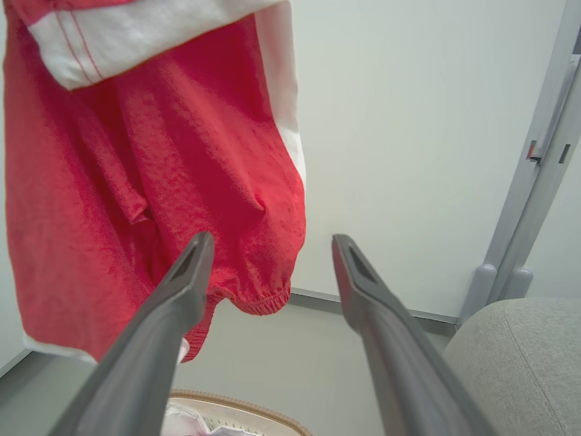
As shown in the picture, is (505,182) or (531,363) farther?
(505,182)

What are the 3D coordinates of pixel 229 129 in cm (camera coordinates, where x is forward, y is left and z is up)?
(15.5, 3.2, 4.7)

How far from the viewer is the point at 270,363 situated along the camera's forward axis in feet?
2.239

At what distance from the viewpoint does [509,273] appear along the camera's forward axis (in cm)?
66.8

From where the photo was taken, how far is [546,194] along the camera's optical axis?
23.42 inches

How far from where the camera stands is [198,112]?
143 millimetres

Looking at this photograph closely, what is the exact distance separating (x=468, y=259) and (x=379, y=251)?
0.593 ft

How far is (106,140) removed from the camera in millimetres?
138

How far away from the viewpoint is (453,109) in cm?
56.8

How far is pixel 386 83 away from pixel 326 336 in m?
0.592

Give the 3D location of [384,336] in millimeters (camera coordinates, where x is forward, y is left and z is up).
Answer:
(73, -22, -29)

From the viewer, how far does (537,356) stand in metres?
0.338

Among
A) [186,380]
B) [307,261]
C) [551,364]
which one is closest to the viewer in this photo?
[551,364]

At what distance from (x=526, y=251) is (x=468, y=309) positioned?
173 mm

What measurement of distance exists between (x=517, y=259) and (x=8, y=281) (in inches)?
40.95

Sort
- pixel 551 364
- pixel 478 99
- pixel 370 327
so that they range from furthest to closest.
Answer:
pixel 478 99
pixel 551 364
pixel 370 327

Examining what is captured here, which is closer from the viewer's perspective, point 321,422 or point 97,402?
point 97,402

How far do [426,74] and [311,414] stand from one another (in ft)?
2.212

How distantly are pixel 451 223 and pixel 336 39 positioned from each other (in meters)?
0.437

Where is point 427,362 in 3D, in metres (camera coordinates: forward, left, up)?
(0.066, -0.029, -0.031)

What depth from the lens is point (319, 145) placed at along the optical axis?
0.643 meters

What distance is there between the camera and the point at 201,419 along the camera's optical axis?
0.456 metres

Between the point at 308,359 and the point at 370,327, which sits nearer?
the point at 370,327
